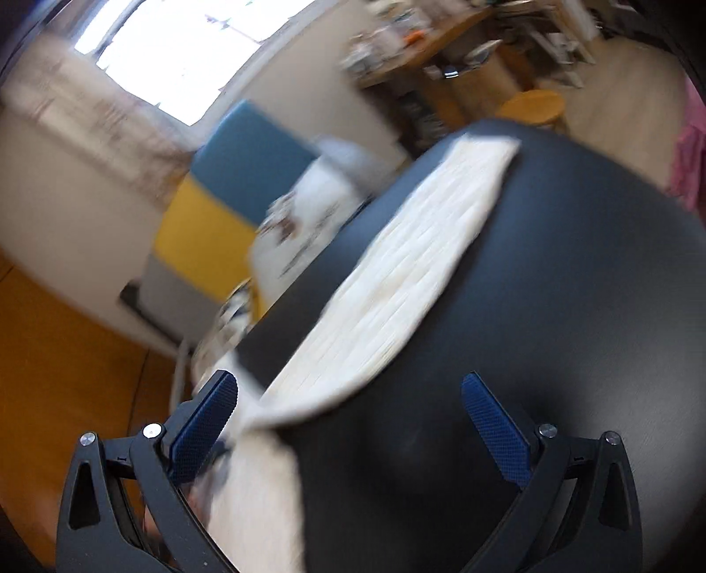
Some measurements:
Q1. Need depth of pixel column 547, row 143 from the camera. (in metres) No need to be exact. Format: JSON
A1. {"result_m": 0.17}

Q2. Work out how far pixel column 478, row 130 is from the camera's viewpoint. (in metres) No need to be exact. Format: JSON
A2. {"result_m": 0.26}

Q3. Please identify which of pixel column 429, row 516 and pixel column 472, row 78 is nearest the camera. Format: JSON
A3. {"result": "pixel column 429, row 516"}

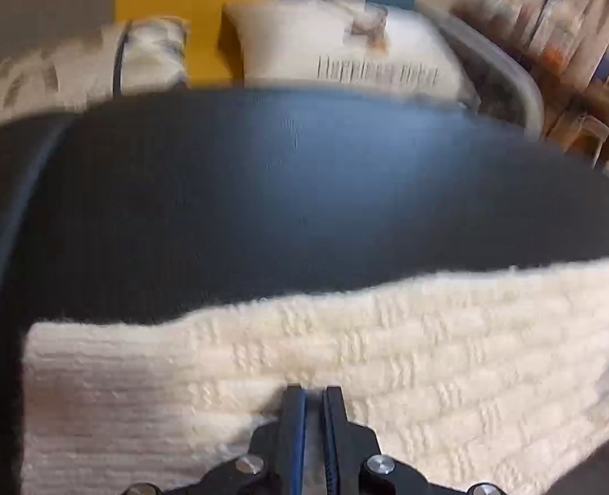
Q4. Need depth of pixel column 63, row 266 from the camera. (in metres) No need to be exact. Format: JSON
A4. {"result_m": 0.15}

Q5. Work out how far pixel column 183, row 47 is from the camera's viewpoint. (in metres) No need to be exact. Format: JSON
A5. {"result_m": 0.67}

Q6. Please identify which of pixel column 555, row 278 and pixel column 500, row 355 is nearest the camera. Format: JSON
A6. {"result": "pixel column 500, row 355"}

